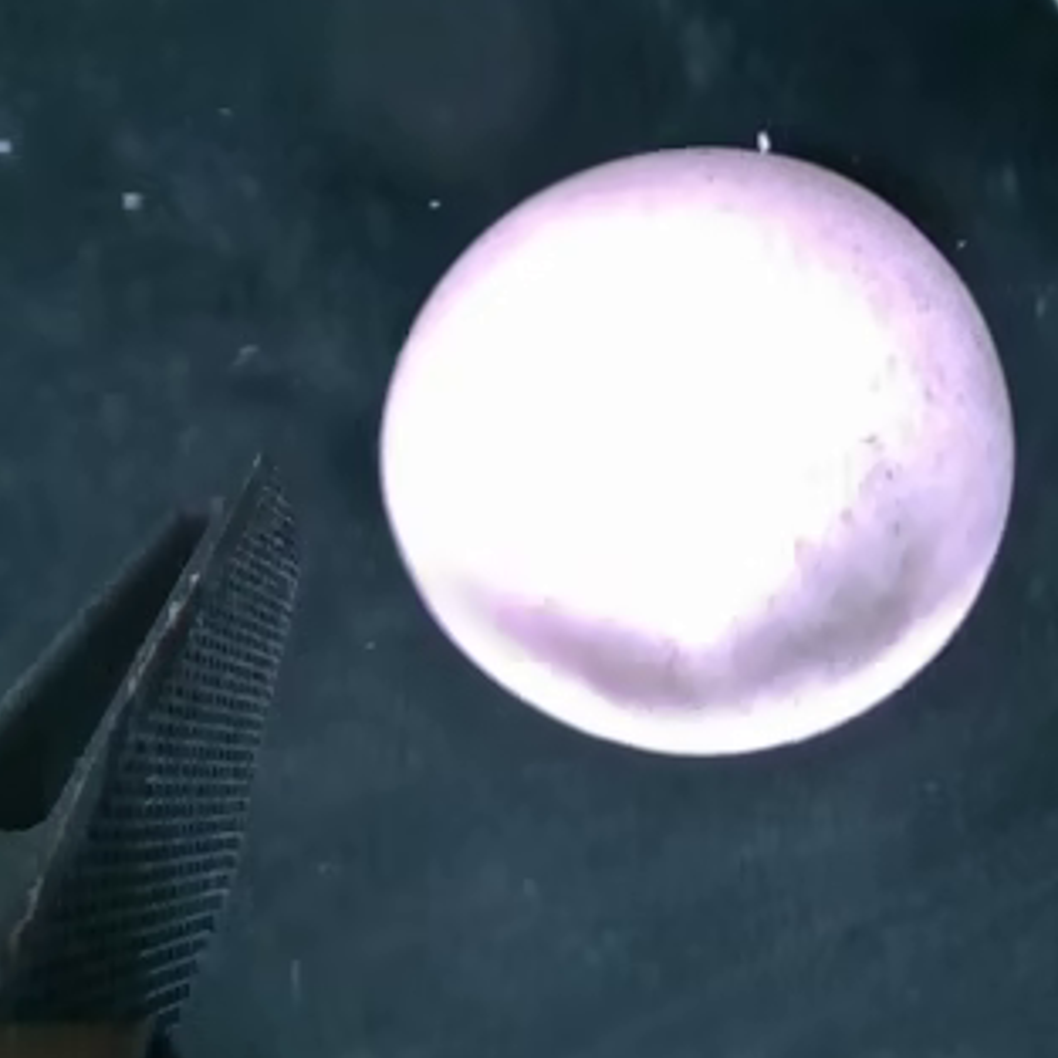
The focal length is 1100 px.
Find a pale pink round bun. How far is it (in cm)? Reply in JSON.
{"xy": [704, 430], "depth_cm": 9.8}
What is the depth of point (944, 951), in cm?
20.9
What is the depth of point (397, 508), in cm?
10.9
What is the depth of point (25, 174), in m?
0.120
